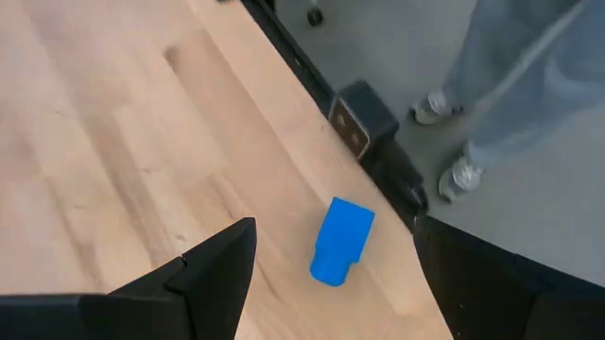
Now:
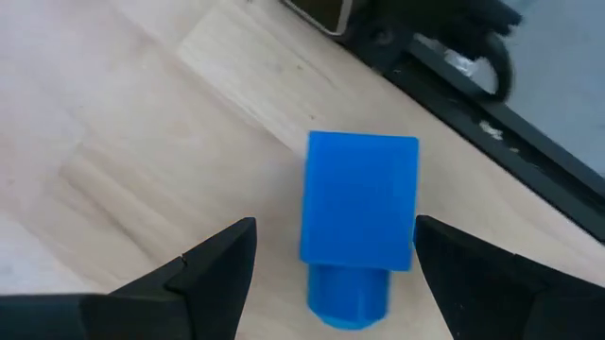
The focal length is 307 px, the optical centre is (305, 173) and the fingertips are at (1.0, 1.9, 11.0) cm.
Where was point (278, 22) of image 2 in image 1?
[333, 142]
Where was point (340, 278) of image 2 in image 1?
[328, 259]
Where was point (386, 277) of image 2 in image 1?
[348, 266]
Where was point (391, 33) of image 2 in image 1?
[381, 165]
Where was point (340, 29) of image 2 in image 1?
[360, 156]
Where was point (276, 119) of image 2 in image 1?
[318, 186]
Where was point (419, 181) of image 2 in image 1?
[369, 232]
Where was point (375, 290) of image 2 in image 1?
[342, 270]
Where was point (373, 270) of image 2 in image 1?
[344, 260]
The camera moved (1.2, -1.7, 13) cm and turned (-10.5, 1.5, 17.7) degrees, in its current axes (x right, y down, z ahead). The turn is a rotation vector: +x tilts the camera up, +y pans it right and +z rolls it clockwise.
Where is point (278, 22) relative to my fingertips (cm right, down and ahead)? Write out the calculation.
Same point in image 1: (333, 142)
Lens distortion: small
Corrected for the turn = (333, 142) rotated by (10.5, -1.5, -17.7) degrees = (306, 78)
Parallax in y = 78 − 22 = 56 px
Pixels from centre = 78 − 173 = -95 px
Depth = (focal length × move down − pixels from centre × move ahead) ÷ parallax = (307 × (-1.7) − (-95) × 13) ÷ 56 = (-521.9 − (-1235)) ÷ 56 = 713.1 ÷ 56 = 12.7 cm
Right of the camera = (x − centre x) × depth ÷ focal length = (278 − 305) × 12.7 ÷ 307 = -1.1 cm
Down from the camera = (y − centre y) × depth ÷ focal length = (22 − 173) × 12.7 ÷ 307 = -6.2 cm
From the fingertips = (right, down, depth) − fingertips = (-1.1, -6.2, 12.7) − (1.0, 1.9, 11.0) = (-2.1, -8.1, 1.7) cm
Is that point where the fingertips would close? no
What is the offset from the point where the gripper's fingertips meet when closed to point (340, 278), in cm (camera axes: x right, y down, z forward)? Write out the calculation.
Same point in image 1: (328, 259)
Lens distortion: small
Corrected for the turn = (328, 259) rotated by (10.5, -1.5, -17.7) degrees = (335, 192)
Parallax in y = 192 − 278 = -86 px
Pixels from centre = 192 − 173 = 19 px
Depth = (focal length × move down − pixels from centre × move ahead) ÷ parallax = (307 × (-1.7) − 19 × 13) ÷ (-86) = (-521.9 − 247) ÷ (-86) = -768.9 ÷ (-86) = 8.9 cm
Right of the camera = (x − centre x) × depth ÷ focal length = (340 − 305) × 8.9 ÷ 307 = 1.0 cm
Down from the camera = (y − centre y) × depth ÷ focal length = (278 − 173) × 8.9 ÷ 307 = 3.0 cm
From the fingertips = (right, down, depth) − fingertips = (1.0, 3.0, 8.9) − (1.0, 1.9, 11.0) = (0.0, 1.1, -2.1) cm
Is that point where the fingertips would close? yes
